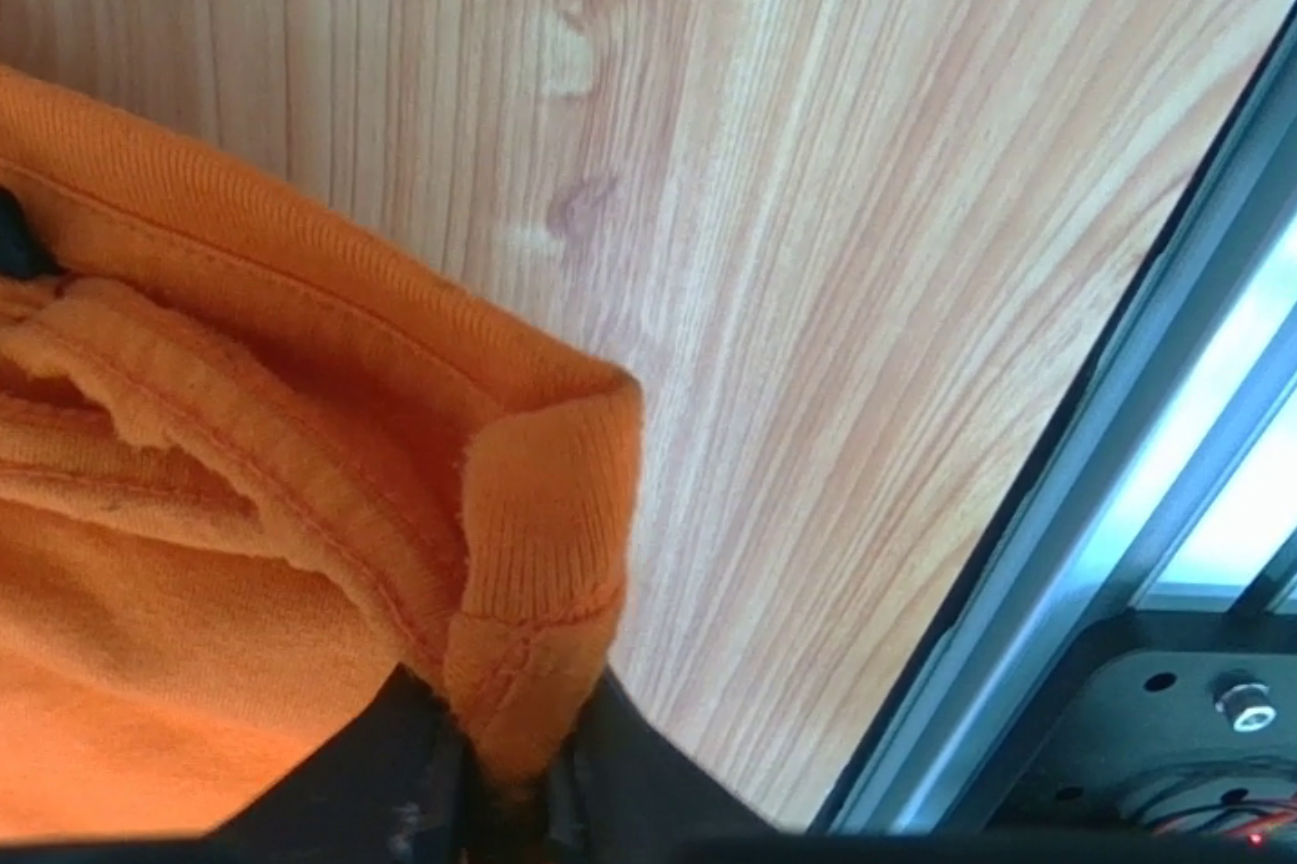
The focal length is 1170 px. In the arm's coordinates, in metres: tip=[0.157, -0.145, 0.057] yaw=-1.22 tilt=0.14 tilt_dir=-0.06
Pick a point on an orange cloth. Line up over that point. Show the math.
Orange cloth: at (19, 544)
Where the gripper would land: (496, 421)
Offset right in the image: about -0.066 m
Offset up in the image: about 0.004 m
Image right, in the arm's axes = (cos(yaw), sin(yaw)) = (cos(-1.22), sin(-1.22)) = (0.344, -0.939)
Image up, in the arm's axes = (-sin(yaw), cos(yaw)) = (0.939, 0.344)
Move = offset right * image right + offset up * image up = -0.066 * (0.344, -0.939) + 0.004 * (0.939, 0.344) = (-0.019, 0.063) m
Goal = tip + move = (0.157, -0.145) + (-0.019, 0.063) = (0.138, -0.082) m
Distance to move = sqrt((-0.019)^2 + 0.063^2) = 0.066 m
Already lined up (within 0.02 m)? 0.066 >= 0.02, so no
